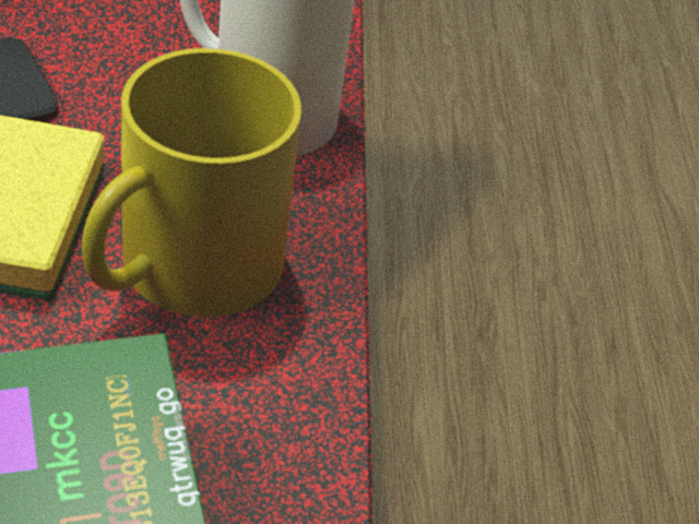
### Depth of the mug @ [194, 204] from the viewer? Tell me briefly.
610 millimetres, roughly.

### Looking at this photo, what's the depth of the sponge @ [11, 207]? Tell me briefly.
I'd say 666 millimetres.

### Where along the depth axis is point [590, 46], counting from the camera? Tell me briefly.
Approximately 2224 millimetres.

